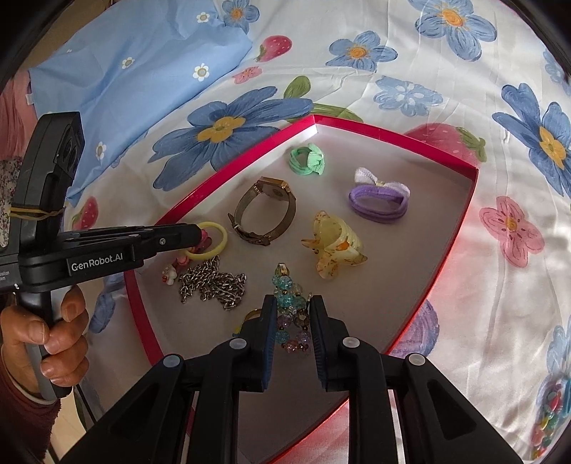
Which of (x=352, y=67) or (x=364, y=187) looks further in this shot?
(x=352, y=67)

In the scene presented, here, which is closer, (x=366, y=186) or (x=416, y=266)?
(x=416, y=266)

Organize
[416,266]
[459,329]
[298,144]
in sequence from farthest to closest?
[298,144]
[416,266]
[459,329]

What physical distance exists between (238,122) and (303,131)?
4.93 inches

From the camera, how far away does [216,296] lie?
0.16 metres

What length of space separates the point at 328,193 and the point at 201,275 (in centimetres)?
13.1

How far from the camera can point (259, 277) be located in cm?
15.9

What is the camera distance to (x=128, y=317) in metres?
0.14

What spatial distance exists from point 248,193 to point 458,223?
0.587 ft

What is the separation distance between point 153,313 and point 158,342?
3.2 cm

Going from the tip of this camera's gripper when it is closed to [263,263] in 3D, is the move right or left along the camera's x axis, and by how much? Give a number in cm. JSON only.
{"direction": "left", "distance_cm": 2.1}

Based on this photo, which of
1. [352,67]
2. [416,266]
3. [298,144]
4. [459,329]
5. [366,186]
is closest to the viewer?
[459,329]

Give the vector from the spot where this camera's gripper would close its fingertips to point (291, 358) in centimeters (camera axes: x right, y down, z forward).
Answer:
(0.0, 3.2, -1.1)

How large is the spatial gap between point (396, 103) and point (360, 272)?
293 mm

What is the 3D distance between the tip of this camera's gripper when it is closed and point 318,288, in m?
0.02

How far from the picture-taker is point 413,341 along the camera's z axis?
0.349 ft

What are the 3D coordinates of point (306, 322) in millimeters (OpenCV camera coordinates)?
(9, 44, 118)

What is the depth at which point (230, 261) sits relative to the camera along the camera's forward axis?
0.568ft

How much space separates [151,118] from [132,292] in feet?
1.53

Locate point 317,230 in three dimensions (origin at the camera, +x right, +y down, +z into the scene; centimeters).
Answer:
(1.7, -0.8, 13.5)

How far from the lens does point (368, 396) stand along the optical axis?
4.8 cm

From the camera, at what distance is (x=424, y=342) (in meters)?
0.10

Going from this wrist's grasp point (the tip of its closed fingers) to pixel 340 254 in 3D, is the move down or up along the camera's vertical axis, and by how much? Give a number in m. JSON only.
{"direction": "up", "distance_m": 0.030}

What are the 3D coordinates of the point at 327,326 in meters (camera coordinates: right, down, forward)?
(0.016, 0.034, 0.087)

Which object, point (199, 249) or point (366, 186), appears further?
point (199, 249)

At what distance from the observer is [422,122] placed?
0.23m

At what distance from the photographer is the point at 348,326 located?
4.85 inches
